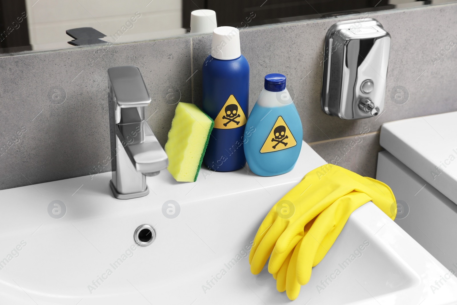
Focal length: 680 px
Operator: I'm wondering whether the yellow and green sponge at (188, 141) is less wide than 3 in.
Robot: Yep.
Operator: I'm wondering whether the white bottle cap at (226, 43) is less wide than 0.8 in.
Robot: Nope.
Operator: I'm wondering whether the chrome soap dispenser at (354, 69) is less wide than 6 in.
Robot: Yep.
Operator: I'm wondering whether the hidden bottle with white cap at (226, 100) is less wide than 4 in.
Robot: Yep.
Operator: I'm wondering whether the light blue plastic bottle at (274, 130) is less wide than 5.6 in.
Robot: Yep.
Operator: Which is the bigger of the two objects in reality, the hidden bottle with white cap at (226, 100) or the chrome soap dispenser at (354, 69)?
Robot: The hidden bottle with white cap.
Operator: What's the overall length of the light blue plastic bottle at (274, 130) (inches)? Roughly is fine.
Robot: 6 in.
